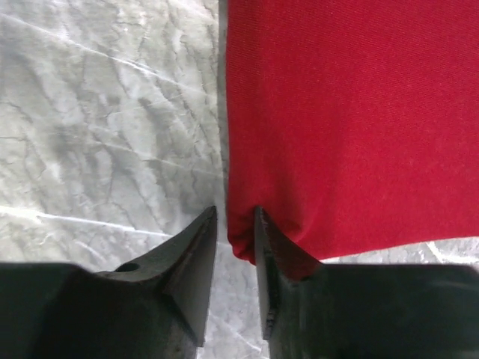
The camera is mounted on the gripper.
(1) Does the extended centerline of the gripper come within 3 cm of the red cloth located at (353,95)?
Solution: no
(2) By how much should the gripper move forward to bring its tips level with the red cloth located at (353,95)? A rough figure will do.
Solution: around 3 cm
